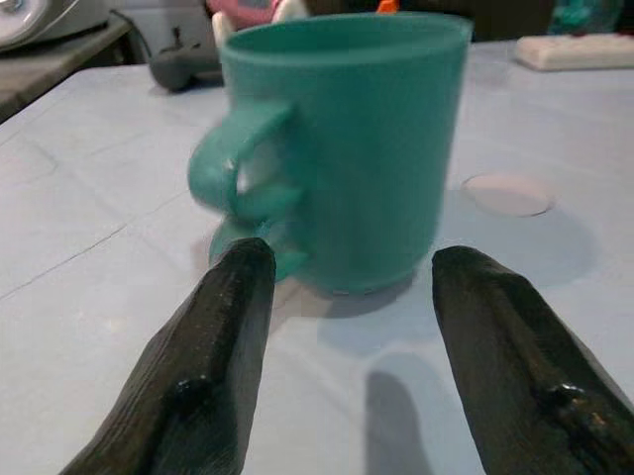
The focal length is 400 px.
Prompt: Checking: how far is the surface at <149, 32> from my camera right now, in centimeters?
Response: 82.6 cm

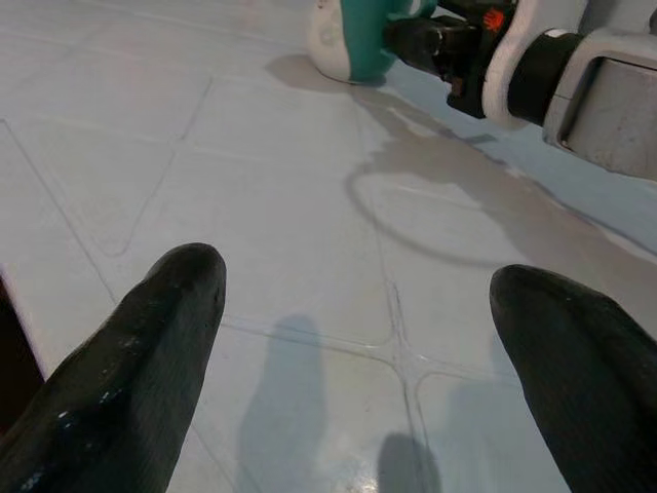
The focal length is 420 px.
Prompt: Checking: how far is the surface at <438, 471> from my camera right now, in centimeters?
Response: 12.6 cm

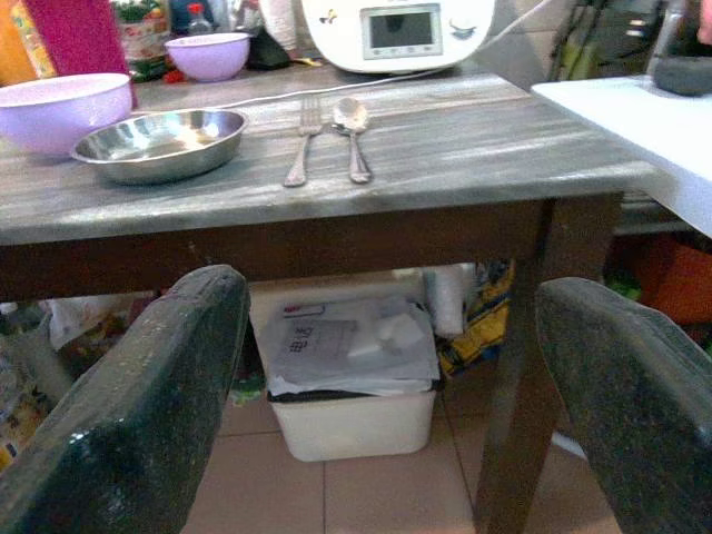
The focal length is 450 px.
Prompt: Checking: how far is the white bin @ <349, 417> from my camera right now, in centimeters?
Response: 88.2 cm

